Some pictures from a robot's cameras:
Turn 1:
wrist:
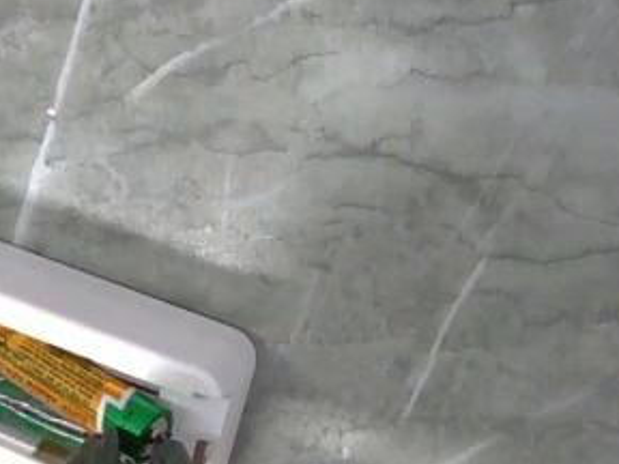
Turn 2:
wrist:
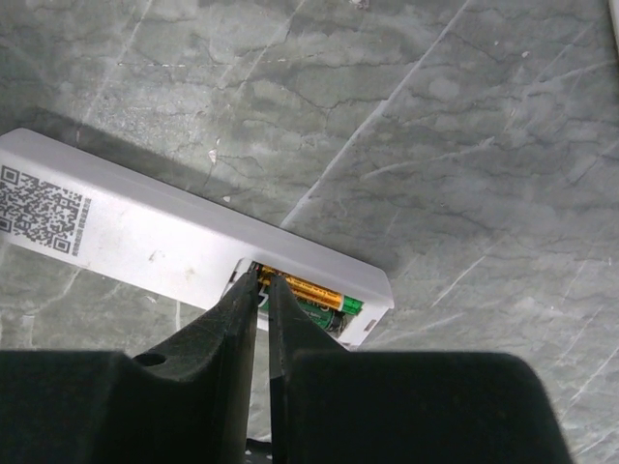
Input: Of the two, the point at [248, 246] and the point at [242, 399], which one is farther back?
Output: the point at [248, 246]
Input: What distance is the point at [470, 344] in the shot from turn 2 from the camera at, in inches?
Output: About 8.0 inches from the camera.
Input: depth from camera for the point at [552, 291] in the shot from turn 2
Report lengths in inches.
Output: 7.4 inches or so.
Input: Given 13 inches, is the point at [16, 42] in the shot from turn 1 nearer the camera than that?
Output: yep
